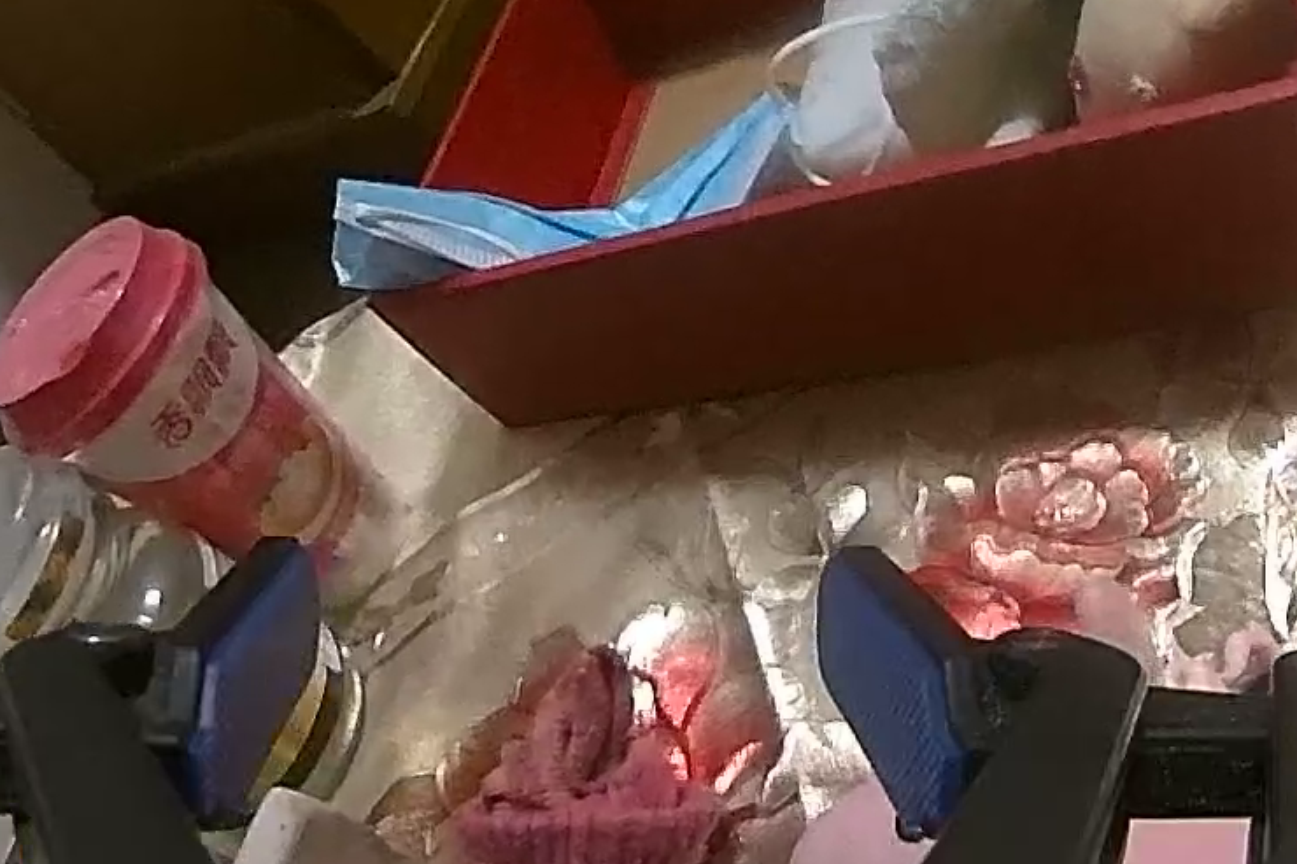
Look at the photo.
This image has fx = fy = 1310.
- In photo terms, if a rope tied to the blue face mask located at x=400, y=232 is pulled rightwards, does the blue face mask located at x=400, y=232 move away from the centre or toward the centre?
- Toward the centre.
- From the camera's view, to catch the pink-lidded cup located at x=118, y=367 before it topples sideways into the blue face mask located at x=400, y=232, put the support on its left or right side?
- Right.
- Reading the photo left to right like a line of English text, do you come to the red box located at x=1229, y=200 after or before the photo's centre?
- After.
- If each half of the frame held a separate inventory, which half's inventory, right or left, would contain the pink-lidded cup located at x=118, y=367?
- Left.
